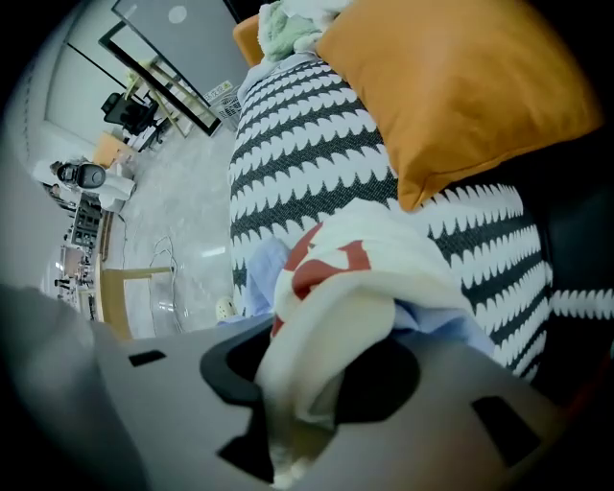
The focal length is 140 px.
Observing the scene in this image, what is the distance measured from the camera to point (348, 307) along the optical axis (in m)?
0.067

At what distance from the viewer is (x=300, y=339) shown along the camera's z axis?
0.207 ft

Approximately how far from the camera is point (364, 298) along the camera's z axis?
2.69 inches

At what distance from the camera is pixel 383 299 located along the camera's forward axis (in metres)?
0.069

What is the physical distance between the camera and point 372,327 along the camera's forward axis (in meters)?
0.067

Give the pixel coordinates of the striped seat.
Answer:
(308, 158)

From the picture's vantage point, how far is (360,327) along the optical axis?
0.067m

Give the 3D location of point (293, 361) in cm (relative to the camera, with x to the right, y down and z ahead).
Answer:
(-0.8, 6.0, 6.0)

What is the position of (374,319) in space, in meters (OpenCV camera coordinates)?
(0.036, 0.042, 0.068)

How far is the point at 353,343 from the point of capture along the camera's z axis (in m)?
0.064

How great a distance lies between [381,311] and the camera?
6.8 cm
